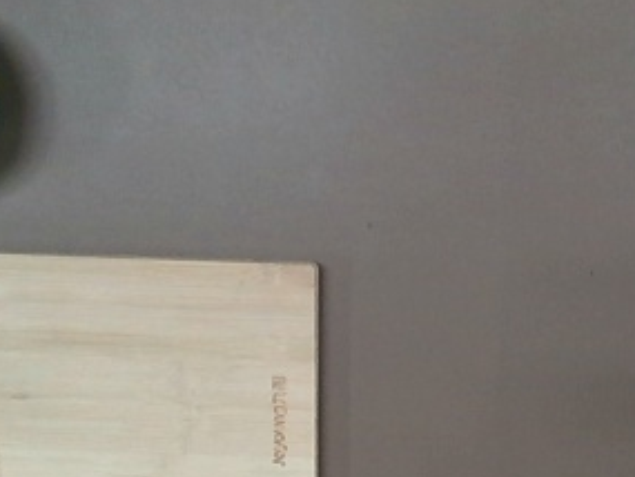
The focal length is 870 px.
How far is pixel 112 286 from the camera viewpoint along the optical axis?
66.3 cm

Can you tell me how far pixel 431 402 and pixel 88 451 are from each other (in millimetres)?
262

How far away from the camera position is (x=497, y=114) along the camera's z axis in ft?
2.02

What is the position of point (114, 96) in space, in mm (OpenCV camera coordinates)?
(-143, -101, 661)

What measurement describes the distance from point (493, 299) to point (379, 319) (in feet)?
0.28

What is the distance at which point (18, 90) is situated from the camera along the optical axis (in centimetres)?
67.2

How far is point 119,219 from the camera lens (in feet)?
2.20

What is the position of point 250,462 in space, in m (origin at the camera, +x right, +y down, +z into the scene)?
(-0.049, 0.169, 0.660)

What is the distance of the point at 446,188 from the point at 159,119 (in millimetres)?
214

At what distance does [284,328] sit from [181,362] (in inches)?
3.20

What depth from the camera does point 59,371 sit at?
2.217 ft

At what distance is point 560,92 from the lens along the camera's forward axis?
60.7cm

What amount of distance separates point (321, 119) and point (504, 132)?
0.13m

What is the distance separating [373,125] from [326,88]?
43 millimetres

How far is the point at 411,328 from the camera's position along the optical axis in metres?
0.64

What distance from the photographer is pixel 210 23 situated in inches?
25.35

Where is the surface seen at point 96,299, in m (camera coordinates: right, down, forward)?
(-0.159, 0.046, 0.666)

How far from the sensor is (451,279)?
2.075 feet
